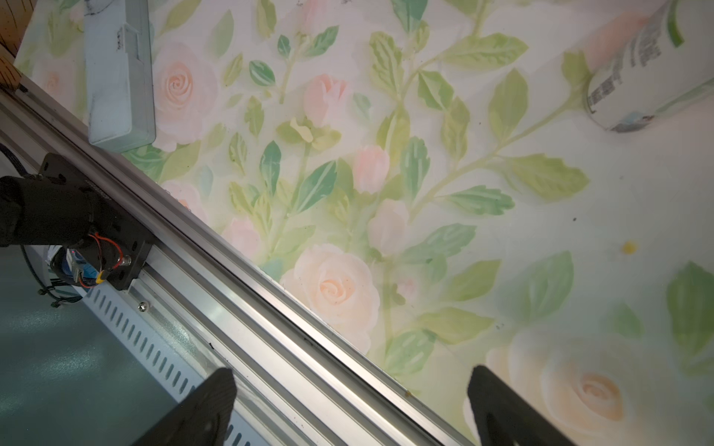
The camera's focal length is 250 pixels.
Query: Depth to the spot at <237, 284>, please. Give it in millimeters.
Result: 247
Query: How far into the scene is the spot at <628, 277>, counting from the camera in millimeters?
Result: 167
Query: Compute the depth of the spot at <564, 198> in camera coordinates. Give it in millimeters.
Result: 177
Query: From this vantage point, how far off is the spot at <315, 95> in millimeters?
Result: 229
